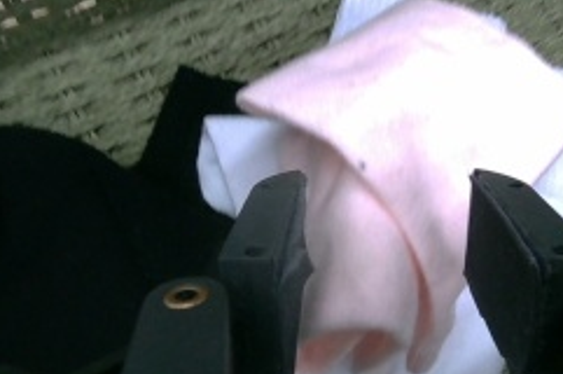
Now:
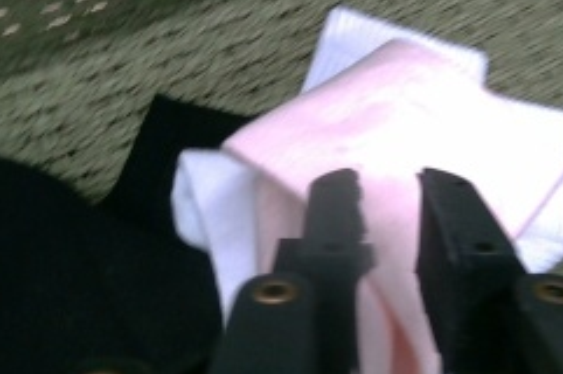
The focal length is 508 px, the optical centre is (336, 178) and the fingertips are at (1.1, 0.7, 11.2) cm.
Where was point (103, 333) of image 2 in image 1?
[133, 297]
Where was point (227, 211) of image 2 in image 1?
[252, 173]
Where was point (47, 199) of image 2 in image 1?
[77, 168]
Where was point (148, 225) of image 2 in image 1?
[175, 188]
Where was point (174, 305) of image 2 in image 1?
[202, 268]
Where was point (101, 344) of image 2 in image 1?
[131, 309]
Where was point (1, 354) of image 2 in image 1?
[31, 322]
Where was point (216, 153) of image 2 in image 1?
[239, 116]
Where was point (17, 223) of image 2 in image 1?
[48, 191]
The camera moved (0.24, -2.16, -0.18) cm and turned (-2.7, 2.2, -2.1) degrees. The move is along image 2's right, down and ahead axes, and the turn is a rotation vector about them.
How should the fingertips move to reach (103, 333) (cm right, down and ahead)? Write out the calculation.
Same point in image 1: (133, 297)
Lens distortion: small
Corrected for the turn = (133, 297) rotated by (2.7, -2.2, 2.1) degrees = (108, 266)
Disparity in y = 266 - 333 = -67 px
Pixels from centre = 266 - 178 = 88 px
Depth = (focal length · move down - pixels from centre · move ahead) / disparity = (508 · (-2.16) - 88 · (-0.18)) / (-67) = (-1097.28 - (-15.84)) / (-67) = -1081.44 / (-67) = 16.1 cm
Right of the camera = (x - centre x) · depth / focal length = (103 - 336) · 16.1 / 508 = -7.4 cm
Down from the camera = (y - centre y) · depth / focal length = (333 - 178) · 16.1 / 508 = 4.9 cm
From the fingertips = (right, down, depth) - fingertips = (-7.4, 4.9, 16.1) - (1.1, 0.7, 11.2) = (-8.5, 4.2, 4.9) cm
If I closed now, would that point be between the fingertips? no
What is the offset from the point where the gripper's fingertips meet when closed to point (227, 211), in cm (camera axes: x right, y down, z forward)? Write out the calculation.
Same point in image 1: (252, 173)
Lens distortion: small
Corrected for the turn = (252, 173) rotated by (2.7, -2.2, 2.1) degrees = (232, 145)
Disparity in y = 145 - 211 = -66 px
Pixels from centre = 145 - 178 = -33 px
Depth = (focal length · move down - pixels from centre · move ahead) / disparity = (508 · (-2.16) - (-33) · (-0.18)) / (-66) = (-1097.28 - 5.94) / (-66) = -1103.22 / (-66) = 16.7 cm
Right of the camera = (x - centre x) · depth / focal length = (227 - 336) · 16.7 / 508 = -3.6 cm
Down from the camera = (y - centre y) · depth / focal length = (211 - 178) · 16.7 / 508 = 1.1 cm
From the fingertips = (right, down, depth) - fingertips = (-3.6, 1.1, 16.7) - (1.1, 0.7, 11.2) = (-4.7, 0.4, 5.5) cm
If I closed now, would that point be between the fingertips? no
